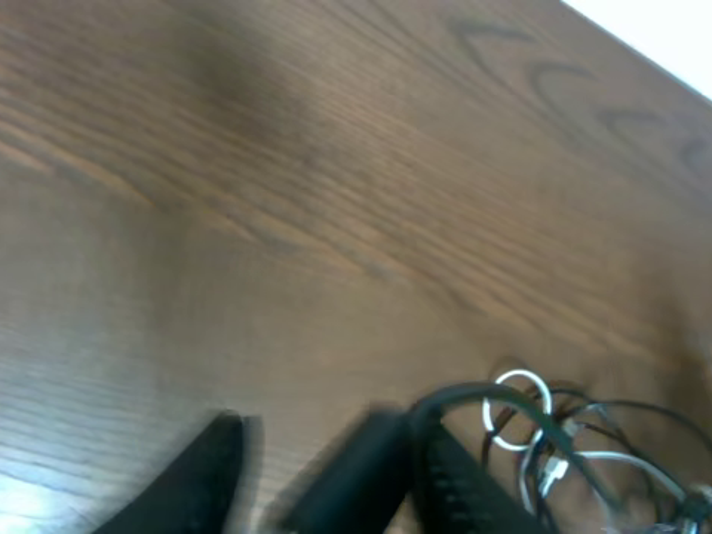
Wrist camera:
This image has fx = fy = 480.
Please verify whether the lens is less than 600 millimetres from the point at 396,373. Yes
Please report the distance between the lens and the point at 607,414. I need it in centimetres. 47.9 centimetres
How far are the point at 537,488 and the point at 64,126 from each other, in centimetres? 46.2 centimetres
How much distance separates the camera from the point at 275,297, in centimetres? 33.8 centimetres
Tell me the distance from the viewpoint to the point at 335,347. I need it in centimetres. 35.5 centimetres
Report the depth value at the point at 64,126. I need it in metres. 0.287 metres
